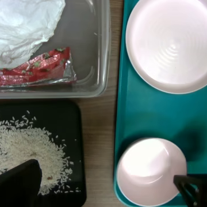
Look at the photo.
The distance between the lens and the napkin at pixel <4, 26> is 11.0 in.
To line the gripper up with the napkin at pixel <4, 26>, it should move 7.5 in left and 2.2 in up.
